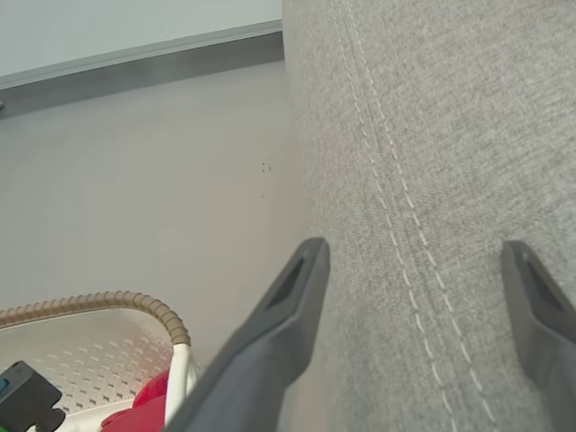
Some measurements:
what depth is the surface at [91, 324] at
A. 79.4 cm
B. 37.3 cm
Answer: B
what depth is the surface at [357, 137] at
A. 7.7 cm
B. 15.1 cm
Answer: B
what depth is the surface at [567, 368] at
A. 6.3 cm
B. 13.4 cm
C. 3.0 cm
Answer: A
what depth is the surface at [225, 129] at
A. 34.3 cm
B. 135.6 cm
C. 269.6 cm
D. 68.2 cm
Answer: D
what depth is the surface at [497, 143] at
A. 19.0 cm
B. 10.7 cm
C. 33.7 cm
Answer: B
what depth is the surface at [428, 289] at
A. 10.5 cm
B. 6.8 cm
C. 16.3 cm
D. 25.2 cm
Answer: A
